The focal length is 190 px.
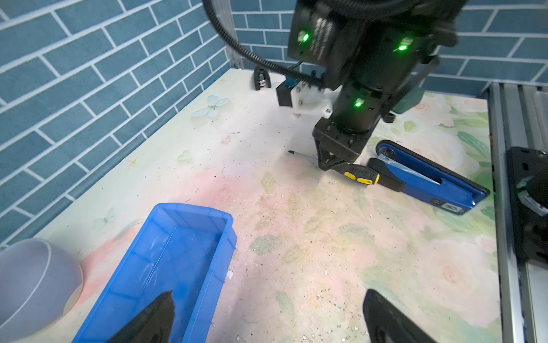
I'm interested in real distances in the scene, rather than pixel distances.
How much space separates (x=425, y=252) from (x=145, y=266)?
0.402 m

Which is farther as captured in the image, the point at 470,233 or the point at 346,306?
the point at 470,233

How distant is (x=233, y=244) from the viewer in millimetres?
287

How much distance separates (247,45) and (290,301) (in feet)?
2.336

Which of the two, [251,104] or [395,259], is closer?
[395,259]

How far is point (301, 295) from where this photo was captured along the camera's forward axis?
252mm

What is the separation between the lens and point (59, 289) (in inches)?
10.26

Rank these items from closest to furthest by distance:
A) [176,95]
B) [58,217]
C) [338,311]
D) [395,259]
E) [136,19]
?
1. [338,311]
2. [395,259]
3. [58,217]
4. [136,19]
5. [176,95]

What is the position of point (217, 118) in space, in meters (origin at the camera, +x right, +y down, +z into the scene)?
(-0.139, -0.163, 0.520)

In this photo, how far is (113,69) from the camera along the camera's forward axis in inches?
17.60

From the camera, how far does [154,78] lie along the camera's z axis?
0.537 meters

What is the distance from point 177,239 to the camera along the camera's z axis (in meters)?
0.324

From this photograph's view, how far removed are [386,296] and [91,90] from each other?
0.655 meters

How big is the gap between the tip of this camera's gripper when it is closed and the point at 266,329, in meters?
0.185

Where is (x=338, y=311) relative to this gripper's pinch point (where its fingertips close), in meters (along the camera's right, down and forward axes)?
(0.088, 0.098, 0.142)

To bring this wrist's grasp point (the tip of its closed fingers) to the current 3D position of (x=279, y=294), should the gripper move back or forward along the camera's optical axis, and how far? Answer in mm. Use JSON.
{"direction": "forward", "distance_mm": 162}

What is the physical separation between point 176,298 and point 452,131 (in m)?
0.562

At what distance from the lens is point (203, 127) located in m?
0.502

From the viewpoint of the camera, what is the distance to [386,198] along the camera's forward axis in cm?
31.4

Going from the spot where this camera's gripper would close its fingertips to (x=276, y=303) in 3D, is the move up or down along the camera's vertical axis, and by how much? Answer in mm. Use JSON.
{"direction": "down", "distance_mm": 96}

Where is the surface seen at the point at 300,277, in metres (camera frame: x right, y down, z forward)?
(0.045, 0.122, 0.264)

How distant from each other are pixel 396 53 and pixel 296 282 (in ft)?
0.854

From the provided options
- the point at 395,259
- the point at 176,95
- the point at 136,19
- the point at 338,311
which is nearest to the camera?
the point at 338,311

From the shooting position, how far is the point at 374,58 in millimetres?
175

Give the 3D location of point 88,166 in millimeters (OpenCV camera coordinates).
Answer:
(-427, -36, 454)

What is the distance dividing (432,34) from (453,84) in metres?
0.438

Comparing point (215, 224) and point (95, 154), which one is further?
point (95, 154)
